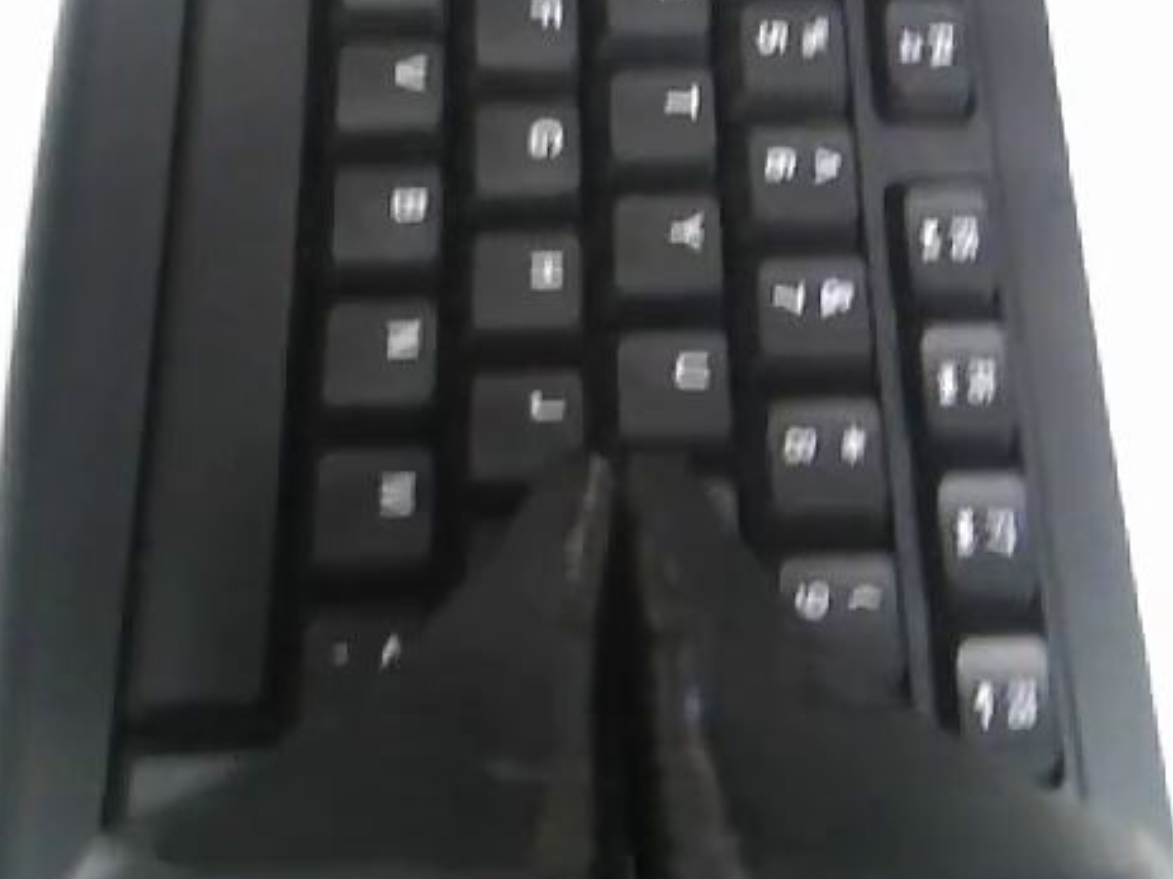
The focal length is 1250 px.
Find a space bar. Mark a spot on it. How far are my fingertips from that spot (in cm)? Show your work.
Where the fingertips would meet: pixel (616, 609), depth ≈ 12.0 cm
Space bar: pixel (211, 510), depth ≈ 15.6 cm
Forward = object depth - fingertip depth = 15.6 - 12.0 = 3.6 cm
Right of the fingertips ≈ -5.0 cm
Down from the fingertips ≈ -0.2 cm
Straight-line distance = √(forward² + right² + down²) = √(3.6² + (-5.0)² + (-0.2)²) = 6.2 cm
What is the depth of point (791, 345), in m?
0.16
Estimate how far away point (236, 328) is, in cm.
16.3
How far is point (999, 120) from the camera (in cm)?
17.7
